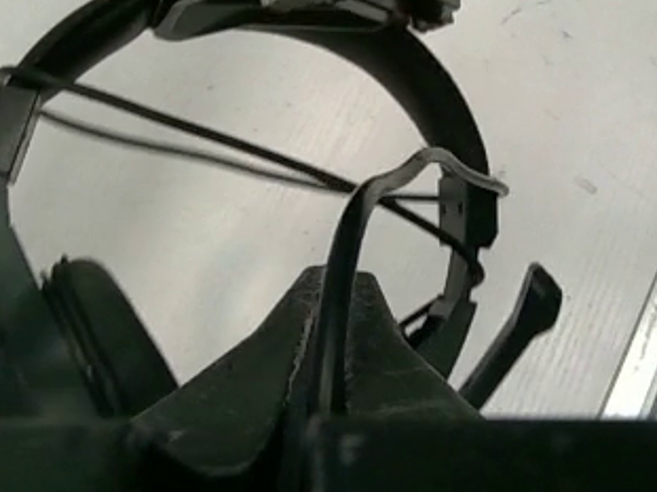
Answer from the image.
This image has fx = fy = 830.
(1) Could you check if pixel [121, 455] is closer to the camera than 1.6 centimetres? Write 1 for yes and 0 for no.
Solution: 0
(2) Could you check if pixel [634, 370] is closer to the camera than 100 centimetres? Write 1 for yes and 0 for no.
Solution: 1
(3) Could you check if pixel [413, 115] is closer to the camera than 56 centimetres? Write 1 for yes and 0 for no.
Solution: 1
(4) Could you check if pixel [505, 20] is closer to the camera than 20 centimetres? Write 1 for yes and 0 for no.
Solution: 0
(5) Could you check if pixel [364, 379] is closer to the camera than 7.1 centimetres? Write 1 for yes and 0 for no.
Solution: 0
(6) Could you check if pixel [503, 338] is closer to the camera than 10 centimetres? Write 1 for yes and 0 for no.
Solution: 0
